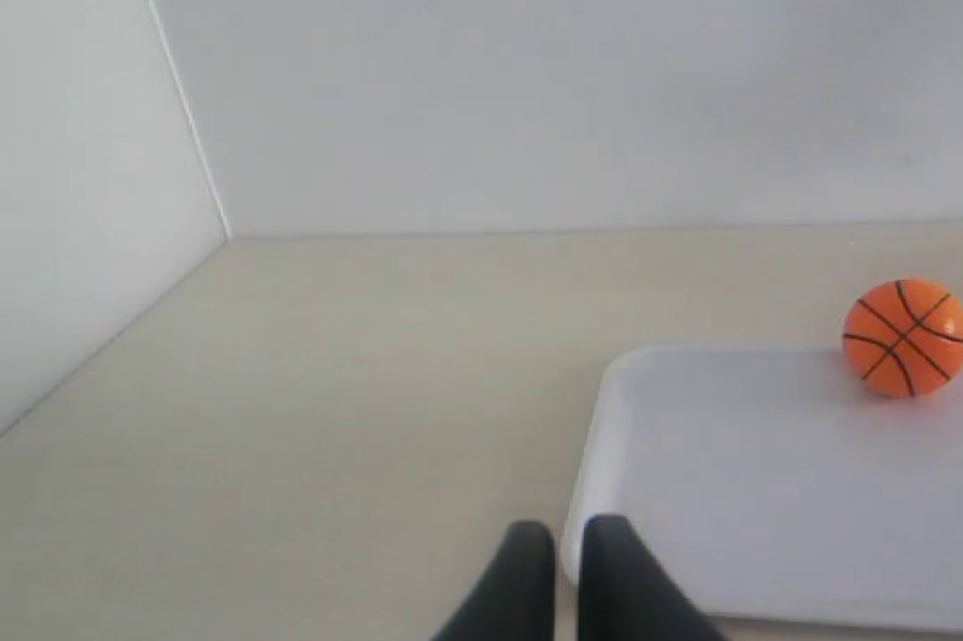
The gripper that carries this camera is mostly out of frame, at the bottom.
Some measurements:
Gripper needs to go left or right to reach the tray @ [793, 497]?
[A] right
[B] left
[A] right
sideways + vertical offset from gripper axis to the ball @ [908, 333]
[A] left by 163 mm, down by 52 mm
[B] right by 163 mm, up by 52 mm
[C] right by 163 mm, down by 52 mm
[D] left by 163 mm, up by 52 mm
[C] right by 163 mm, down by 52 mm
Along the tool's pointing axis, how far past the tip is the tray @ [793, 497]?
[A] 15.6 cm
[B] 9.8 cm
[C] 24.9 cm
[C] 24.9 cm
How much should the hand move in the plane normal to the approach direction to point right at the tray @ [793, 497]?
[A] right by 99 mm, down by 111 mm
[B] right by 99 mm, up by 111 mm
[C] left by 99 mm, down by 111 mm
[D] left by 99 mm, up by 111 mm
[A] right by 99 mm, down by 111 mm
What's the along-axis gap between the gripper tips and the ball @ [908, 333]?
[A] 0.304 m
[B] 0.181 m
[A] 0.304 m
